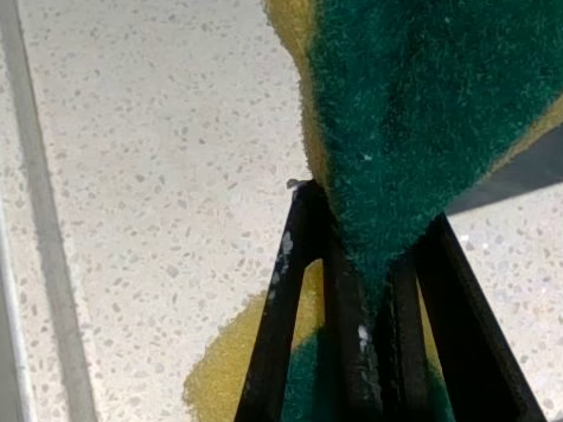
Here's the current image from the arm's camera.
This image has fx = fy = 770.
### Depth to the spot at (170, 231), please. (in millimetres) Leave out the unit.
356

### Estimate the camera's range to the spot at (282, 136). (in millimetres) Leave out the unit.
380

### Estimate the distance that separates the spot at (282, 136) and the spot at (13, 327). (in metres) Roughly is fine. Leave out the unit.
0.16

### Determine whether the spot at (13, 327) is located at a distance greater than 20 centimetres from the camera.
Yes

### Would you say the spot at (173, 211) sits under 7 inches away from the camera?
No

